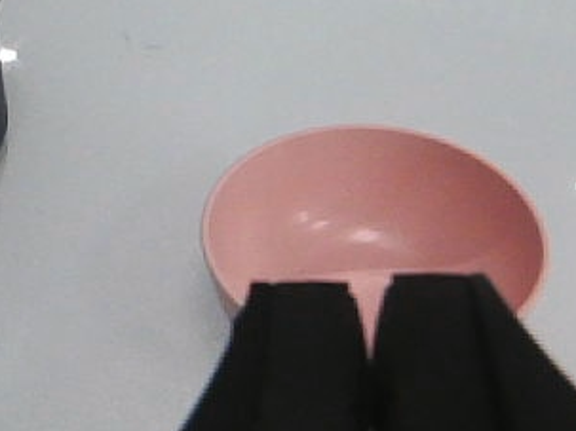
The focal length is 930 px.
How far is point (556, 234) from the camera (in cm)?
46.0
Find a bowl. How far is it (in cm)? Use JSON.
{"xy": [360, 206], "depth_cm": 42.5}
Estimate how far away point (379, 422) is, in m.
0.098
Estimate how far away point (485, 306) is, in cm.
10.9
